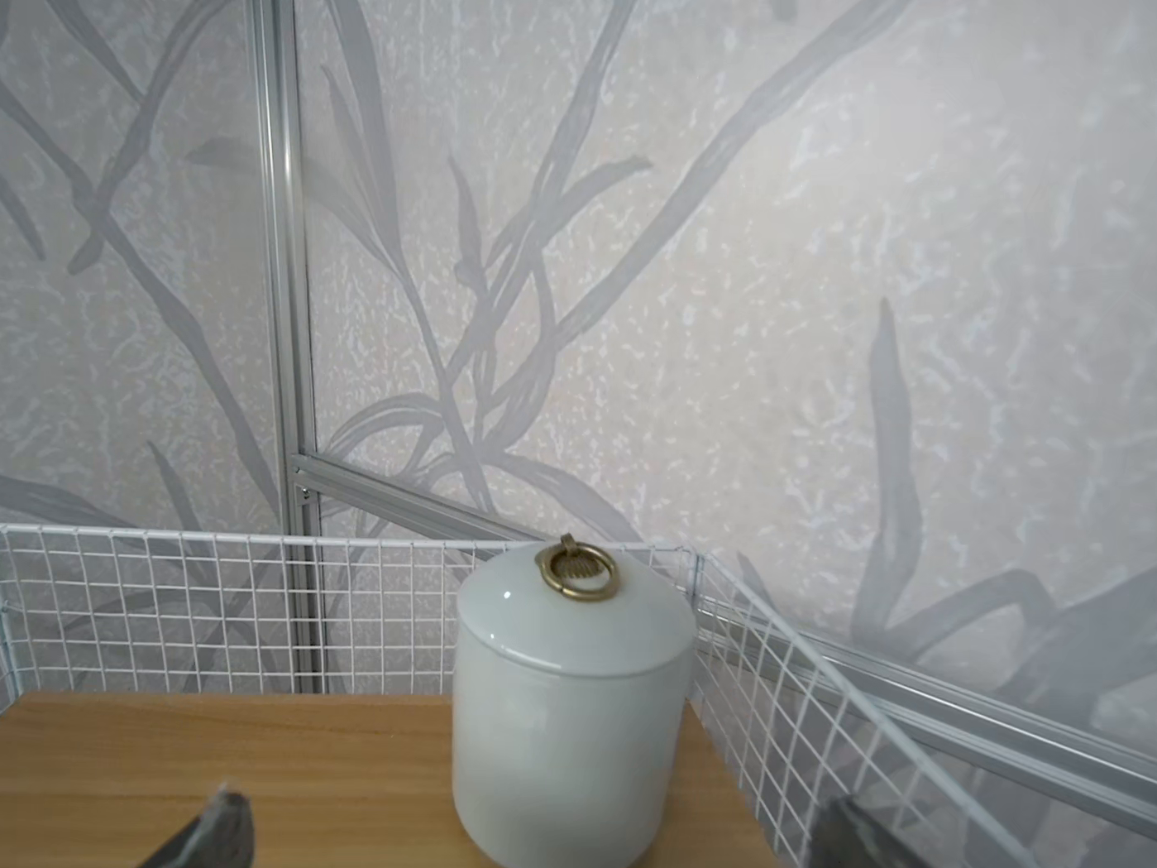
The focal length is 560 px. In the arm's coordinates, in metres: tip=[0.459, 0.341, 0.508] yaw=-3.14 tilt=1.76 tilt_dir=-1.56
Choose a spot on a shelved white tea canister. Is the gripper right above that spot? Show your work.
Shelved white tea canister: at (570, 730)
Spot straight below the gripper: below the picture
Gap right in the picture ≈ 0.011 m
Gap up in the picture ≈ 0.050 m
Picture right, in the arm's axes = (cos(yaw), sin(yaw)) = (cos(-3.14), sin(-3.14)) = (-1.000, -0.002)
Picture up, in the arm's axes = (-sin(yaw), cos(yaw)) = (0.002, -1.000)
Move = gap right × picture right + gap up × picture up = 0.011 × (-1.000, -0.002) + 0.050 × (0.002, -1.000) = (-0.011, -0.050) m
New position = tip + move = (0.459, 0.341) + (-0.011, -0.050) = (0.448, 0.291) m
Length of the move = √((-0.011)² + (-0.050)²) = 0.051 m
Lined up (within 0.02 m)? 0.051 ≥ 0.02, so no
